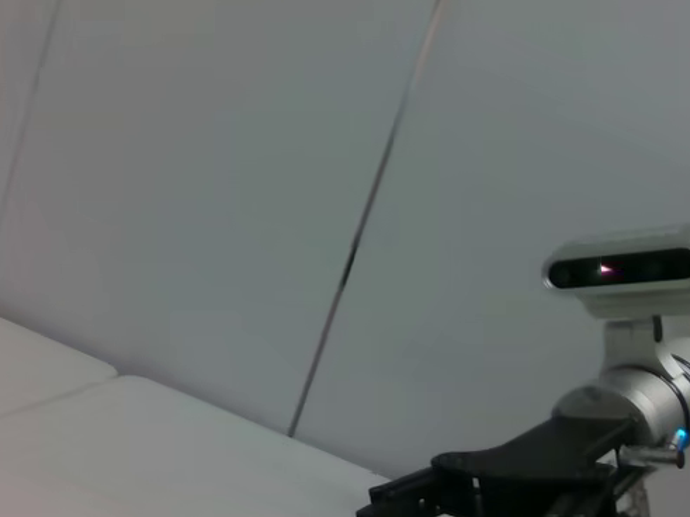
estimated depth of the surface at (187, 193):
857 millimetres
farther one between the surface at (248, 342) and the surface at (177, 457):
The surface at (248, 342)
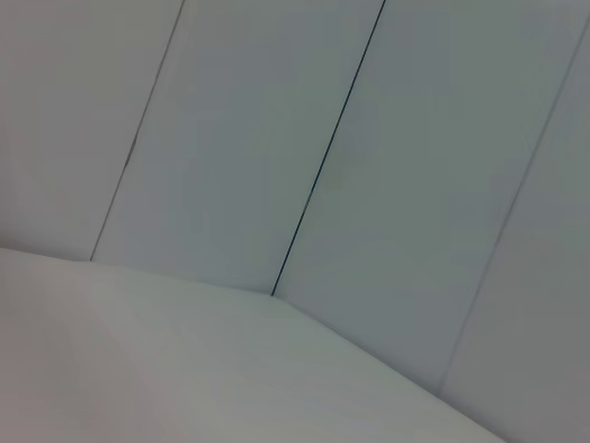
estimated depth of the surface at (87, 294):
841 millimetres
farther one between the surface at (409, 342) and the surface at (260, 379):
The surface at (409, 342)
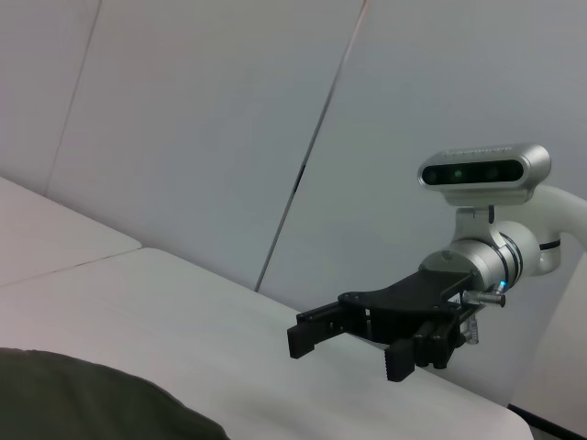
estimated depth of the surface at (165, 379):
508 millimetres
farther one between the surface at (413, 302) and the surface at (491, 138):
The surface at (491, 138)
